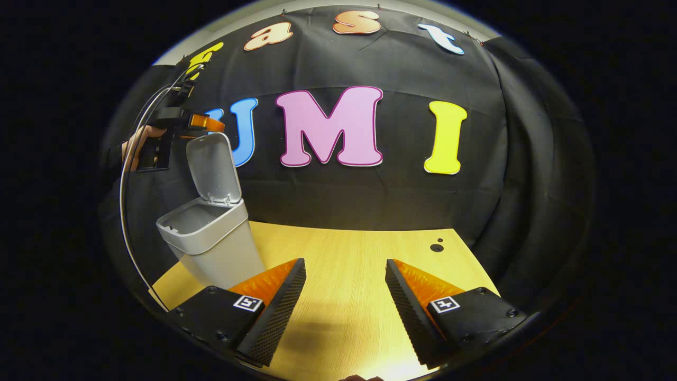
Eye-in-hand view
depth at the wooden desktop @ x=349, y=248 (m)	0.606
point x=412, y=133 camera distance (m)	0.486
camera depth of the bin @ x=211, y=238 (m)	0.242
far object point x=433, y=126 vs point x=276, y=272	point x=433, y=126
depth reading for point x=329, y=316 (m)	0.327
